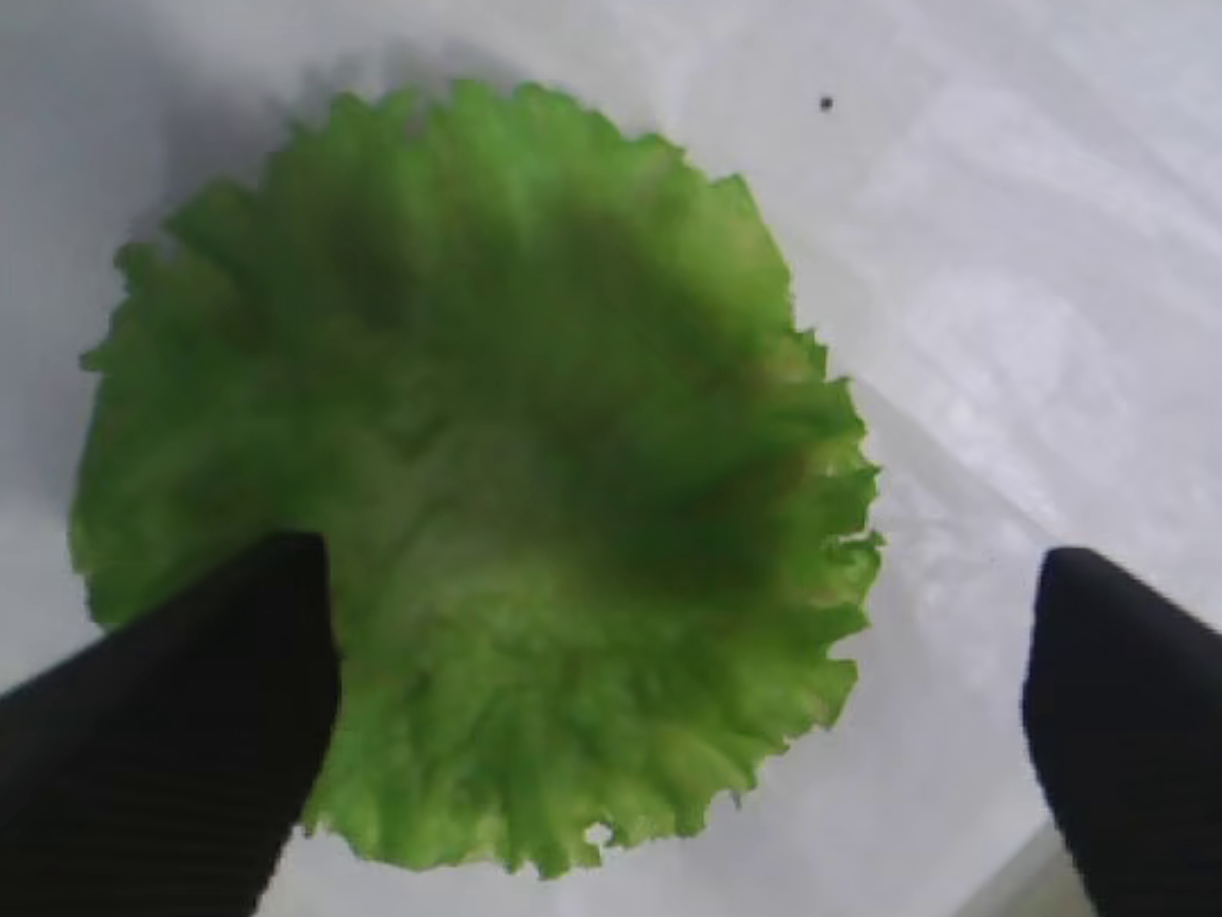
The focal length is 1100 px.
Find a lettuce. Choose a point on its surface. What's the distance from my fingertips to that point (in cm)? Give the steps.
Where the fingertips would meet: at (694, 597), depth: about 12.2 cm
Lettuce: at (483, 347), depth: about 15.7 cm
Forward = object depth - fingertip depth = 15.7 - 12.2 = 3.5 cm
Right of the fingertips: about -3.0 cm
Down from the fingertips: about -2.8 cm
Total distance = sqrt(forward^2 + right^2 + down^2) = sqrt(3.5^2 + (-3.0)^2 + (-2.8)^2) = 5.4 cm
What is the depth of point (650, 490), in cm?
15.9
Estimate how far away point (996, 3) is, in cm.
16.8
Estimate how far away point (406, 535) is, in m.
0.160
